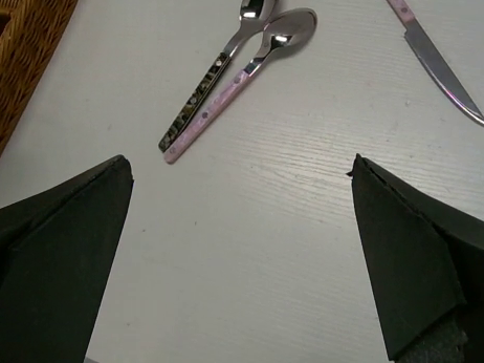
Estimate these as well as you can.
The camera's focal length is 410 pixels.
Should the end effector go left or right so it's aligned with the spoon at column 291, row 28? Answer: Right.
Should the end effector go left or right so it's aligned with the knife at column 436, row 65? Answer: Right.
Ignoring left-right and up-down, how far ahead of the fingers along the tool axis is the spoon at column 291, row 28, in inches? Round it. Answer: 10 inches.
What advance is still needed to bring the fingertips level with the knife at column 436, row 65, in inches? Round it. Answer: 8 inches.
